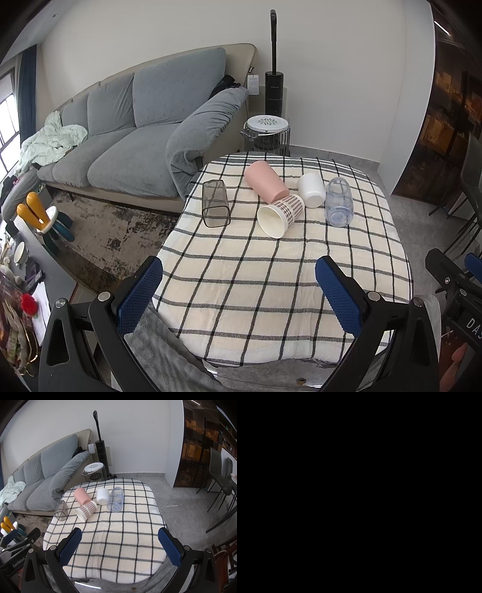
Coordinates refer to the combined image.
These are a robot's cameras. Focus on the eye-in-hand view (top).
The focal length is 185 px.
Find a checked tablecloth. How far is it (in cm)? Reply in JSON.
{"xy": [271, 287], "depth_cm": 31.3}
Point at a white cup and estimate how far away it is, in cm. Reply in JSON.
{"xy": [311, 191], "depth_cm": 40.4}
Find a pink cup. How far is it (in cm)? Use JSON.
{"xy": [265, 181], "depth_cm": 42.9}
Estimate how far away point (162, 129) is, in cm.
105.0
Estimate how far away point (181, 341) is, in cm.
24.5
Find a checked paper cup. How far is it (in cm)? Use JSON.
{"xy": [280, 216], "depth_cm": 34.6}
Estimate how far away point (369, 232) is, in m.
0.37
